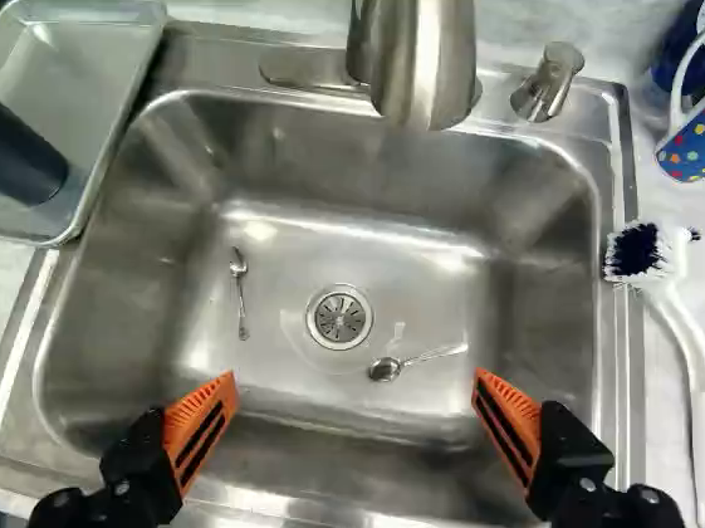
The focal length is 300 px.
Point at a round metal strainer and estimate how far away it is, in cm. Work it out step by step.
Location: (341, 317)
Edges: (310, 335), (368, 305)
Size in the image = √((368 − 310)² + (335 − 305)²) = 65 px
True size ≈ 11.1 cm
Depth = focal length × true size / size in the image = 300 × 11.1 / 65 = 51.2 cm
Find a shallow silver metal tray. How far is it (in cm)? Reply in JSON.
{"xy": [121, 121], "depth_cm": 31.9}
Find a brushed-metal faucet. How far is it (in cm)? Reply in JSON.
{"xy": [422, 58], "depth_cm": 13.2}
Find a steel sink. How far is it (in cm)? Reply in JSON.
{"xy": [441, 291], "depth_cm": 51.8}
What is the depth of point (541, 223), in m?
0.410
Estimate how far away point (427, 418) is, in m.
0.473
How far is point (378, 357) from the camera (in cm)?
50.0
